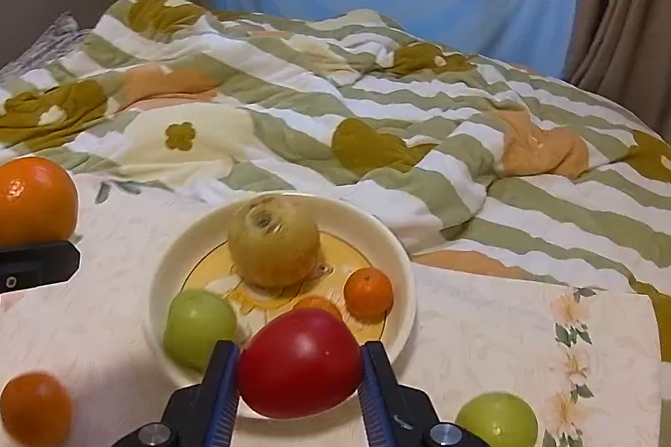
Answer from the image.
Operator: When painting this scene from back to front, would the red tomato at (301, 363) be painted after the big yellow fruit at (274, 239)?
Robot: yes
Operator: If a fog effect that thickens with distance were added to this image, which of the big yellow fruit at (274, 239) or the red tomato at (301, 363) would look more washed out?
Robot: the big yellow fruit
